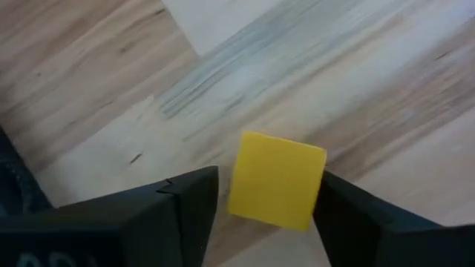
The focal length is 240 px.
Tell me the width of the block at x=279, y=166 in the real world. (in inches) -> approximately 1.2 in
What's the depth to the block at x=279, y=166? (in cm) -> approximately 8.5 cm
